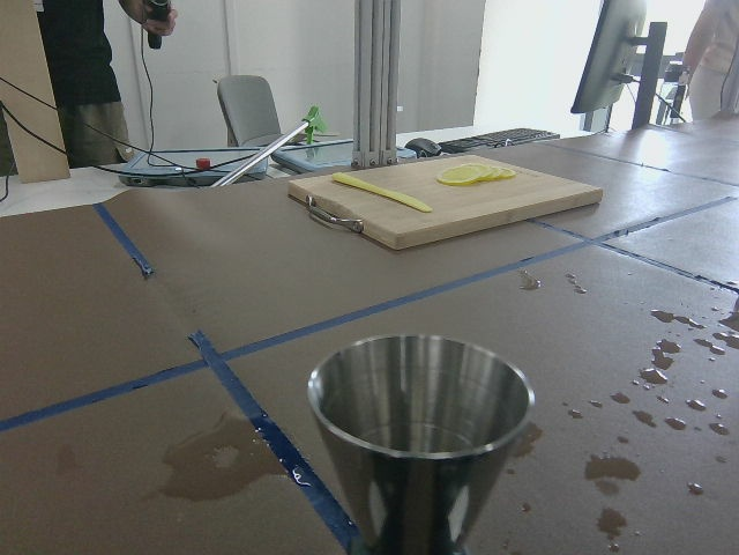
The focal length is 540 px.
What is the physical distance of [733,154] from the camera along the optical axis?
984mm

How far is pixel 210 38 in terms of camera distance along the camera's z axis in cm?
240.4

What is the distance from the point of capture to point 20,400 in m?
0.305

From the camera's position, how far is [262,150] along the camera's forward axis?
44.80 inches

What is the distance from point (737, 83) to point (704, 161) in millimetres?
752

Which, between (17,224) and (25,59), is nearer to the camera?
(17,224)

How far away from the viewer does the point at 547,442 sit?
28.1cm

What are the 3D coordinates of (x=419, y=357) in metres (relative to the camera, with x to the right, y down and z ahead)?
(0.018, 0.028, 0.195)

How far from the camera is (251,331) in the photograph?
0.379 m

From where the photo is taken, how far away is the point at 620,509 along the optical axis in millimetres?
241

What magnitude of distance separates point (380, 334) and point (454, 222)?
212 mm

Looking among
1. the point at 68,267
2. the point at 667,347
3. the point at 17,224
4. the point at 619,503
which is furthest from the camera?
the point at 17,224

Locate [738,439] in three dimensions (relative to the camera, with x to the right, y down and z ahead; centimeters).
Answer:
(19.6, 8.5, 28.4)

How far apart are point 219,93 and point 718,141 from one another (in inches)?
61.94

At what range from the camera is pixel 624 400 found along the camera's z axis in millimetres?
314

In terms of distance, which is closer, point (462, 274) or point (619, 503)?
point (619, 503)

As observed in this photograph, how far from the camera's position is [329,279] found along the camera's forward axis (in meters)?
0.461

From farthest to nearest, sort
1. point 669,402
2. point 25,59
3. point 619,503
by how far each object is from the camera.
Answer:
1. point 25,59
2. point 669,402
3. point 619,503

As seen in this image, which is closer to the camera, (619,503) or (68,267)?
(619,503)

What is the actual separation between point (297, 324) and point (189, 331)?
0.075m

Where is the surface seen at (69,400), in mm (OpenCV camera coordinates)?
(-171, 68, 306)

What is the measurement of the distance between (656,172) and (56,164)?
1.134 meters

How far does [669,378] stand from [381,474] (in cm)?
25.8
